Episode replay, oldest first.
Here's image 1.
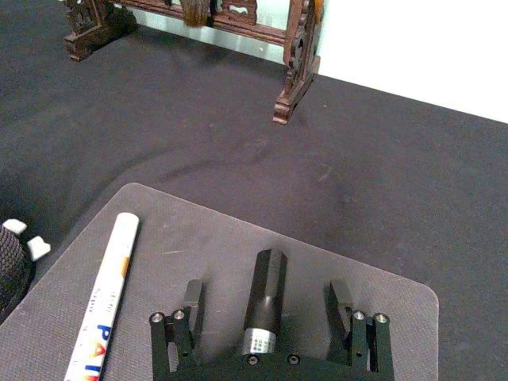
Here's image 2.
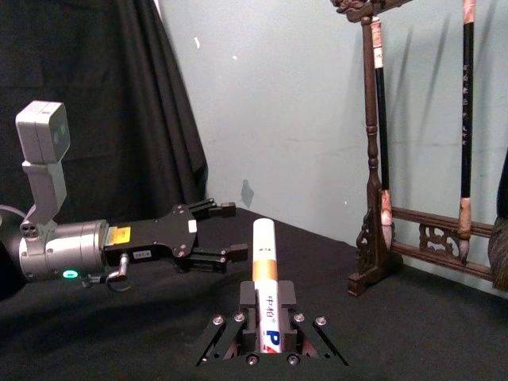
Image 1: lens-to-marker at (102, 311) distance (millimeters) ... 167
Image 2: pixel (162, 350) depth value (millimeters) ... 351
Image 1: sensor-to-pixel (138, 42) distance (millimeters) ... 383
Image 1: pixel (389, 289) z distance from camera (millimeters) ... 191
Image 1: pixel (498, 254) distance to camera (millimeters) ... 207
